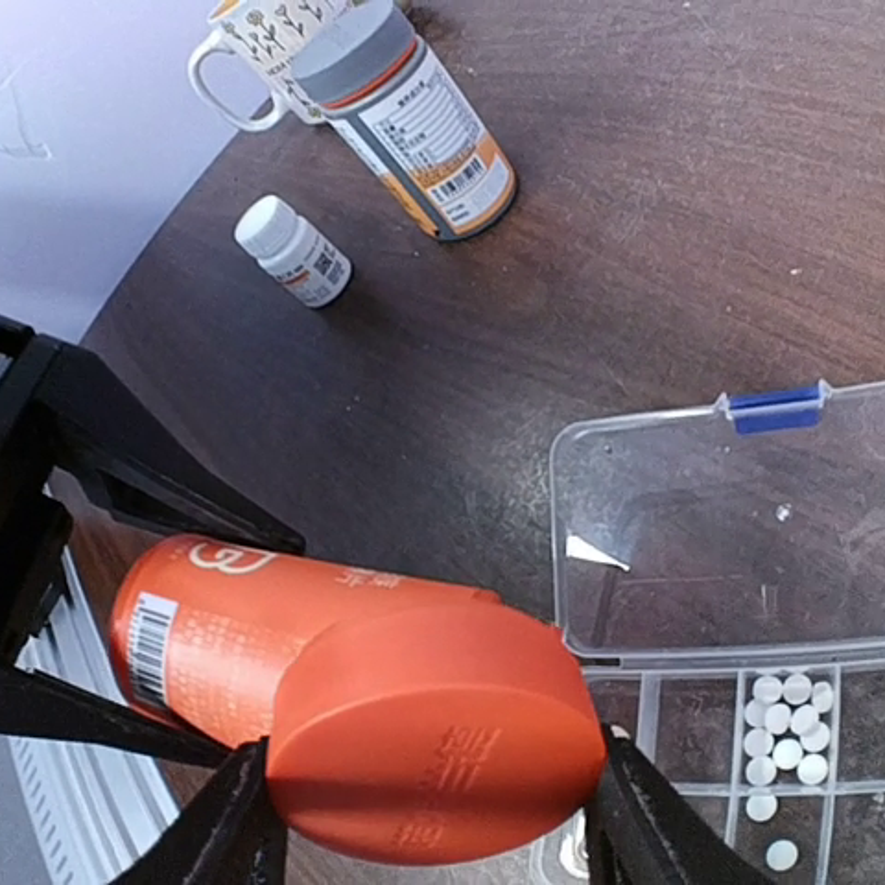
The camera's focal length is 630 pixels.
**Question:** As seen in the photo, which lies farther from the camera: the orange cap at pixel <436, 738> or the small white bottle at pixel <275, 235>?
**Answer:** small white bottle

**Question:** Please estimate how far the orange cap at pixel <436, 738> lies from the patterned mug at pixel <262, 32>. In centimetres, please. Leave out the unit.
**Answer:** 42.4

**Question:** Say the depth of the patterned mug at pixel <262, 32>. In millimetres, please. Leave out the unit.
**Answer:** 345

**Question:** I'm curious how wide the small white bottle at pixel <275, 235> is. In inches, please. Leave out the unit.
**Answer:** 1.2

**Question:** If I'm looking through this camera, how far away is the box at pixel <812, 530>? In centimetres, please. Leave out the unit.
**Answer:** 15.1

